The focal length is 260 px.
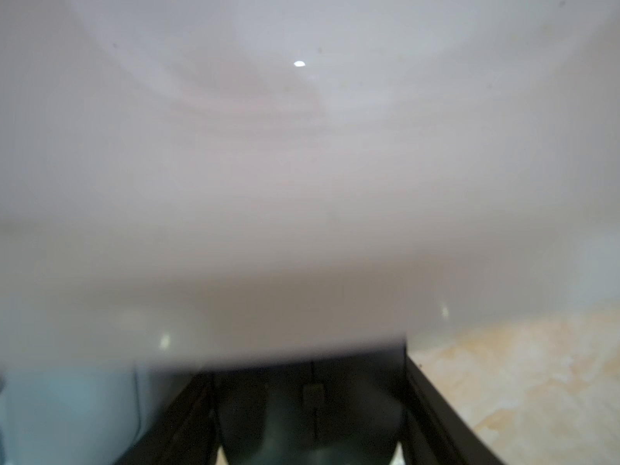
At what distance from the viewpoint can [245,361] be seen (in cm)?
6.8

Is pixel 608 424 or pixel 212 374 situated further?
pixel 608 424

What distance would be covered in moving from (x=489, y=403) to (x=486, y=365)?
0.022m

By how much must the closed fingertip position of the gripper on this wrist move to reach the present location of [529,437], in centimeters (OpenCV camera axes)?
(10.7, 4.7, 3.4)

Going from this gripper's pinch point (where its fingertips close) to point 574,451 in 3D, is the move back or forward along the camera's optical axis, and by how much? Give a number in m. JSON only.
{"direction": "forward", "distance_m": 0.042}

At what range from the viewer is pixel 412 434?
0.249 feet

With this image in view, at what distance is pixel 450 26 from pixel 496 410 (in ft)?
0.483

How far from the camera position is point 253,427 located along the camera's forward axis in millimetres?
70

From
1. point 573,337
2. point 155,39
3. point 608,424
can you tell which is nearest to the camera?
point 155,39

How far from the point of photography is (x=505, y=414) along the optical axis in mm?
123

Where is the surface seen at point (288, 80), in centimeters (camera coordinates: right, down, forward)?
(-0.6, -3.8, 6.9)

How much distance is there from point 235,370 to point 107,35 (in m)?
0.082

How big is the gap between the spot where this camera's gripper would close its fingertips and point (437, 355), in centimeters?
5.2

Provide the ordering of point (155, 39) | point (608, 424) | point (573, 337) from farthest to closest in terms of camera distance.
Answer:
point (608, 424) > point (573, 337) > point (155, 39)

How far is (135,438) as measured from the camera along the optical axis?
0.069m

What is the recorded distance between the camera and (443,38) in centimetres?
6.7

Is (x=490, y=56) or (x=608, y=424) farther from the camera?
(x=608, y=424)

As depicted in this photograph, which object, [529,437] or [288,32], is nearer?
[288,32]

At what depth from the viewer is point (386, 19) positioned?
0.065m

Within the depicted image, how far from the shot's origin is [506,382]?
116 millimetres

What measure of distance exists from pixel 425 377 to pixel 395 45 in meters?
0.085

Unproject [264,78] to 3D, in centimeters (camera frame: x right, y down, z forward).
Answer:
(-1.2, -3.8, 6.8)

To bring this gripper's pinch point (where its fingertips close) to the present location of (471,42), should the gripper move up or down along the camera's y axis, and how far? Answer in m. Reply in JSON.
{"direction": "up", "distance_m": 0.095}

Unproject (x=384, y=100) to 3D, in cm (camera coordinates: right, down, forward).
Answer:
(2.2, -3.5, 7.3)

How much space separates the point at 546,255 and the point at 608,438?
0.399 feet

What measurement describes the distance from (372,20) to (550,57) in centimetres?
5.4

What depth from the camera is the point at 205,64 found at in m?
0.065
